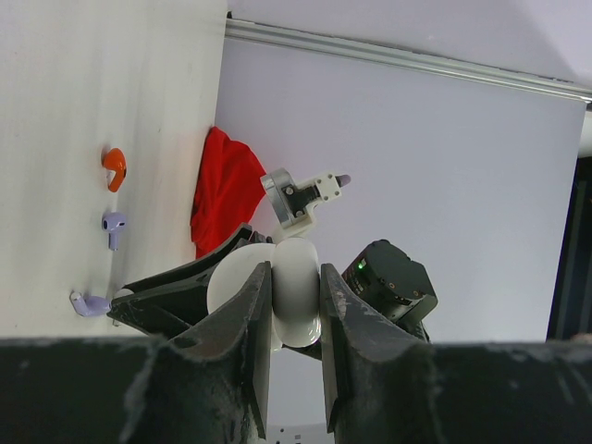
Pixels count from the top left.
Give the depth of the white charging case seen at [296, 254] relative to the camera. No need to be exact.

15 cm

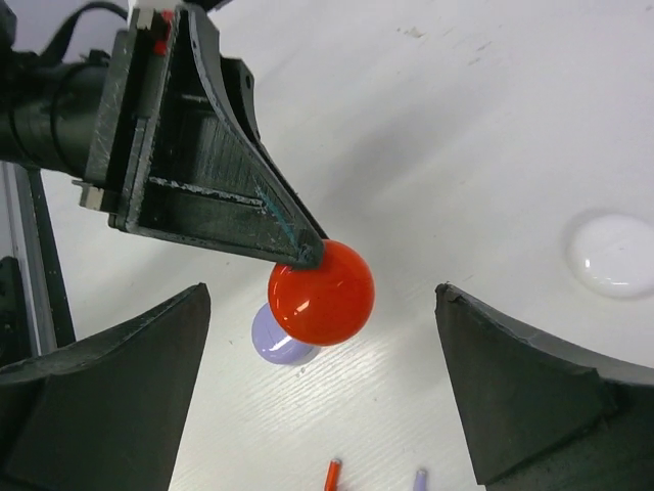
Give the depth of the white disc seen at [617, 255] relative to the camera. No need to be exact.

22 cm

